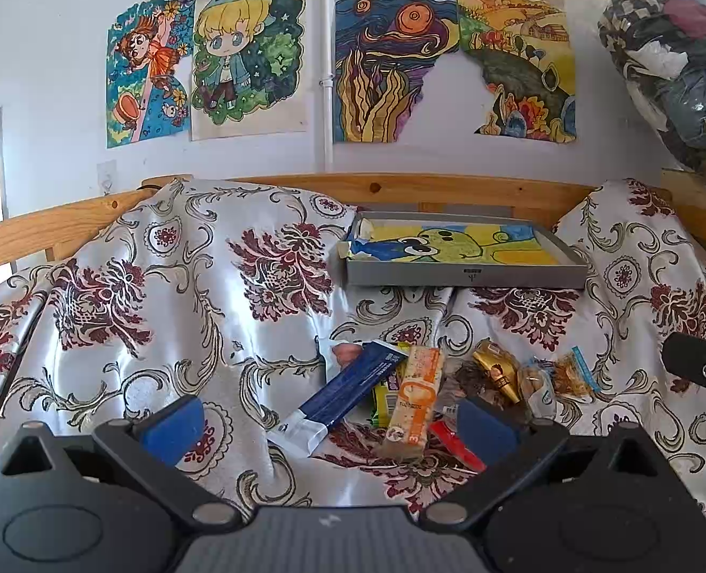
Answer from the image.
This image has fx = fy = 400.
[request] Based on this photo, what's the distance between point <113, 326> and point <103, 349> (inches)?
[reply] 2.1in
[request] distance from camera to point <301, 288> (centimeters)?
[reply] 51.3cm
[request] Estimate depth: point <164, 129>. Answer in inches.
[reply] 31.2in
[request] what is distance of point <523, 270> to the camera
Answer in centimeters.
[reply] 51.0cm
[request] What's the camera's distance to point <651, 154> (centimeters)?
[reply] 71.7cm
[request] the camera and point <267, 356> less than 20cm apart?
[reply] no
